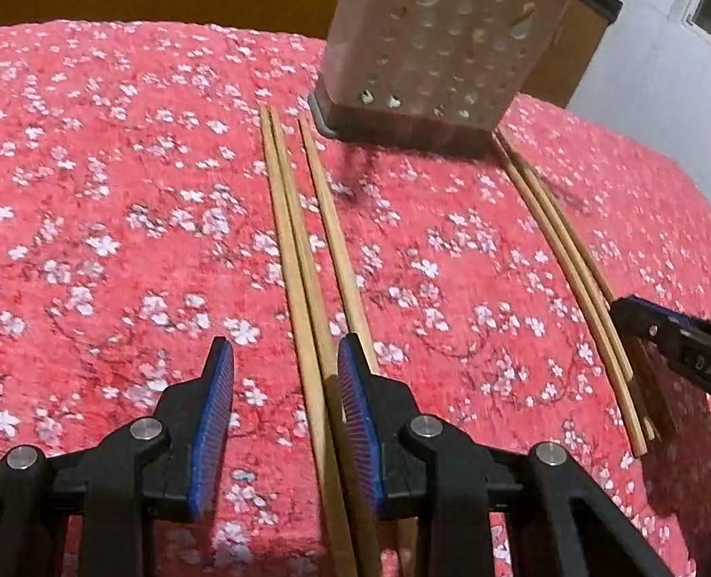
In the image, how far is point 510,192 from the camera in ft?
0.915

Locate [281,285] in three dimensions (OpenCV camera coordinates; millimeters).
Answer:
(-30, -1, 170)

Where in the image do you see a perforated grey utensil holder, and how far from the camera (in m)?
[444, 39], 0.204 m

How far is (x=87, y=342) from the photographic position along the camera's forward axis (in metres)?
0.126

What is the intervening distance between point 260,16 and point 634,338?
4.450 ft

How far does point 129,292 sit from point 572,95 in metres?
2.245

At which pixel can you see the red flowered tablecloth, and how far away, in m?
(14, 210), 0.141 m

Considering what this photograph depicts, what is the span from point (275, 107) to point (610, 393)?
0.262 meters

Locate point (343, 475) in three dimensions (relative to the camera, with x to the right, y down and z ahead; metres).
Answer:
(-0.002, 0.063, 0.133)

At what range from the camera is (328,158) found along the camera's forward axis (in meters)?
0.232

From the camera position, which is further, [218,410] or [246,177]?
[246,177]

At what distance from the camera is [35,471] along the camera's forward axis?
0.185 feet

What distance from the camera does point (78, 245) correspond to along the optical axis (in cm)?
14.5

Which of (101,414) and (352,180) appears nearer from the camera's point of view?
(101,414)

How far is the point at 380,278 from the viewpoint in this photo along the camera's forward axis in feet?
0.623

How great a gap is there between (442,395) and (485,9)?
0.200 metres

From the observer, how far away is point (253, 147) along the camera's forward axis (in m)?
0.218

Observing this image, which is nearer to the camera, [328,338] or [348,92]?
[328,338]

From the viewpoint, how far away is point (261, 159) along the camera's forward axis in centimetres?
21.4
